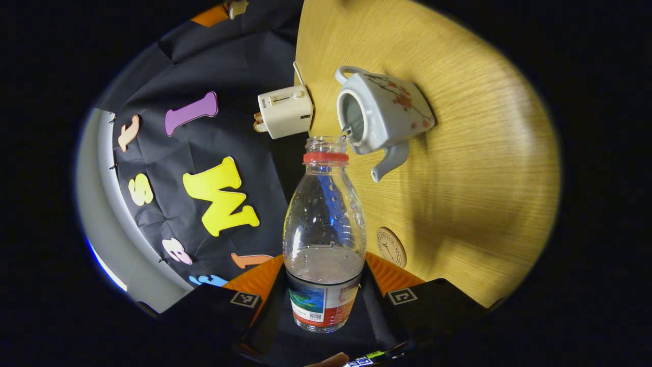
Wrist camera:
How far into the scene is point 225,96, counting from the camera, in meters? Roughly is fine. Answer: 0.45m
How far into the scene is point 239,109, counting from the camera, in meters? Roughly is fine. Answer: 0.50m
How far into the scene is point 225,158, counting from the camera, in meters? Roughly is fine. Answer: 0.55m
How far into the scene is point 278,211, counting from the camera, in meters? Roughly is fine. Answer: 0.62m
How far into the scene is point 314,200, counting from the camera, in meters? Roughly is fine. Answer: 0.10m
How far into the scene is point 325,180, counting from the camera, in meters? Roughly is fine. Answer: 0.10m
